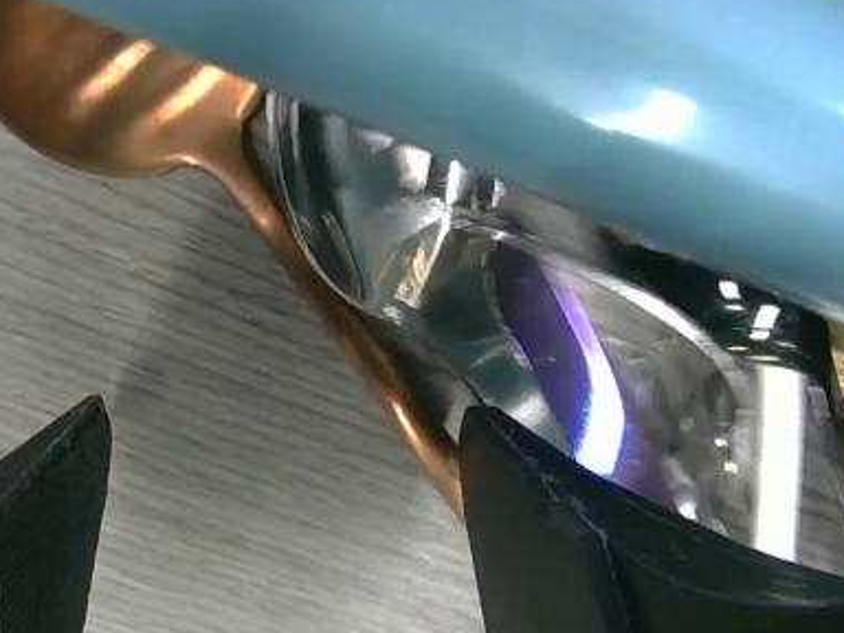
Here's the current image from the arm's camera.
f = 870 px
<question>The gripper needs to line up with the gold spoon at pixel 117,106; what side-to-side move does that take? Round it. Reply in plain English.</question>
<answer>The left/right gap between the gripper fingers and the gold spoon at pixel 117,106 measures 1 inch left.</answer>
<question>The gold spoon at pixel 117,106 — depth? Round it. Reply in plain English.</question>
<answer>The photo places the gold spoon at pixel 117,106 at a depth of 5 inches.</answer>
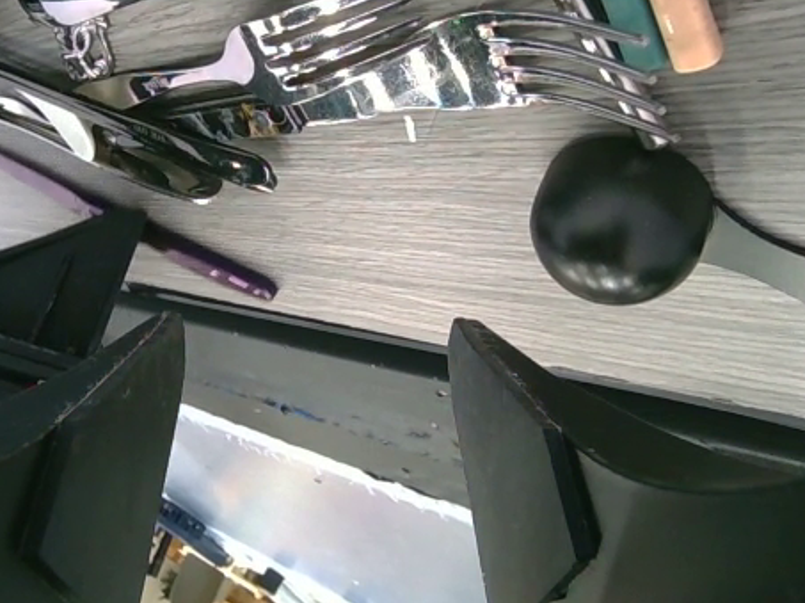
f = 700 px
<question>The silver fork at pixel 285,57 — depth? Round it. Reply in plain English.</question>
<answer>The photo places the silver fork at pixel 285,57 at a depth of 7 inches.</answer>
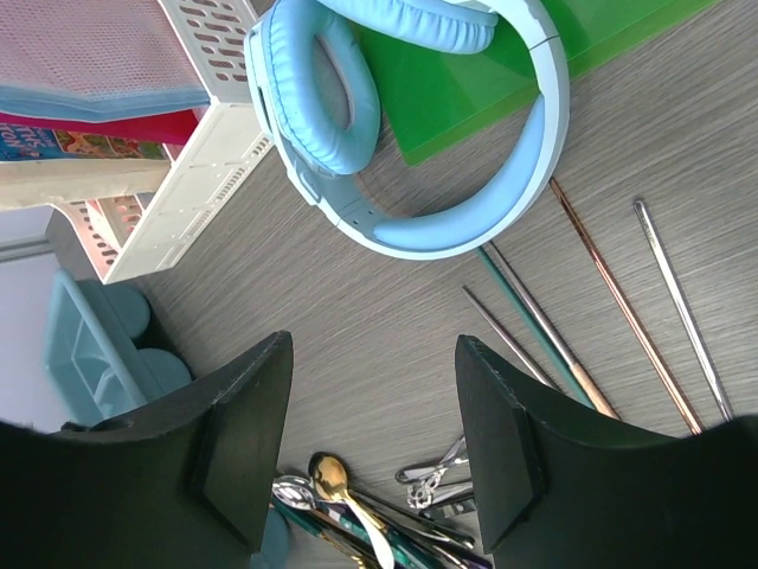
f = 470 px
<question>The headphones at pixel 312,83 — depth? Round it. Reply in plain English.</question>
<answer>The photo places the headphones at pixel 312,83 at a depth of 11 inches.</answer>
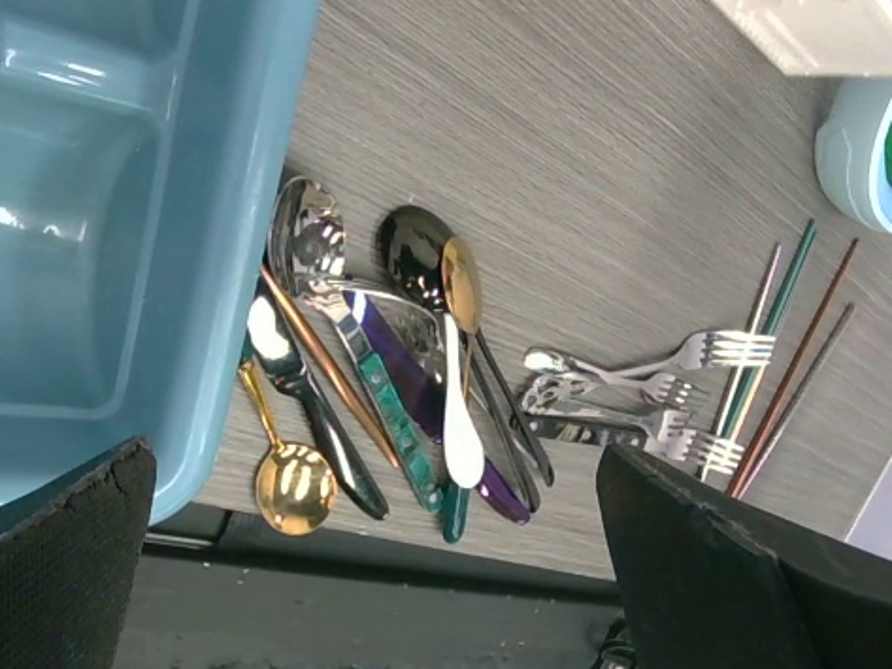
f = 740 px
<question>The gold spoon at pixel 295,479 — depth? Round it. Reply in plain English.</question>
<answer>The photo places the gold spoon at pixel 295,479 at a depth of 14 inches.</answer>
